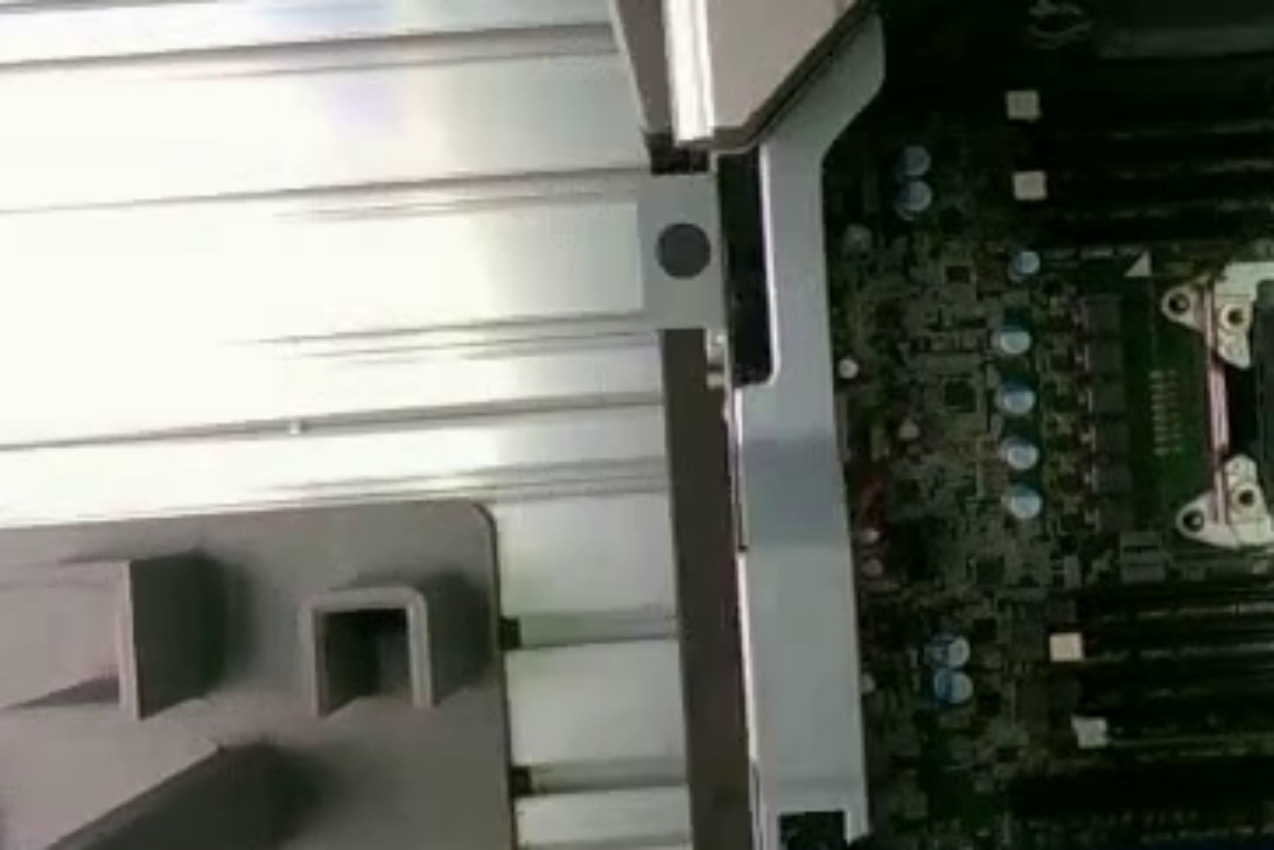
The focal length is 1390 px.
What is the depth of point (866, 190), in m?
0.359
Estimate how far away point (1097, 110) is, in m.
0.358
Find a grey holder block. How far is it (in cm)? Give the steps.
Position in the image: (166, 638)
Edges: (114, 561), (123, 711)
Apparent span = √((123 - 114)² + (711 - 561)²) = 150 px
Actual span ≈ 3.6 cm
Depth = focal length × actual span / apparent span = 1390 × 3.6 / 150 = 33.4 cm
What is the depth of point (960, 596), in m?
0.358
